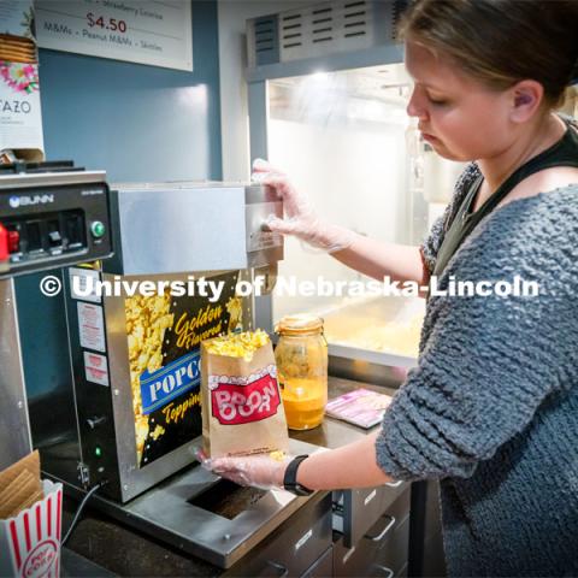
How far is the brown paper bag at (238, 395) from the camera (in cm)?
101.7
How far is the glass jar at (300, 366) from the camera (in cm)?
129.3
